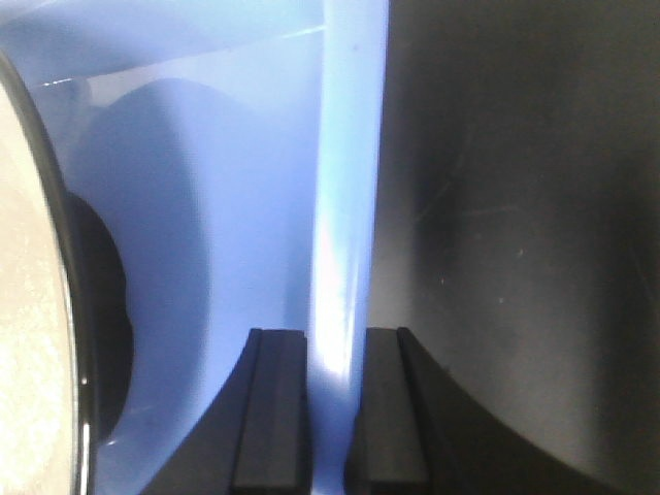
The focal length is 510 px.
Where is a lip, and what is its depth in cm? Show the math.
Location: (345, 154)
Opposite edges: (313, 245), (372, 248)
Size in pixels = sqrt((372 - 313)^2 + (248 - 245)^2) = 59 px
Actual size: about 1.0 cm
Depth = focal length * actual size / size in pixels = 510 * 1.0 / 59 = 8.6 cm
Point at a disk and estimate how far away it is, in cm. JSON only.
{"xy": [26, 309], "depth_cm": 16.8}
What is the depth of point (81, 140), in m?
0.202
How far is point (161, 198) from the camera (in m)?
0.187
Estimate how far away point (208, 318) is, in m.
0.179
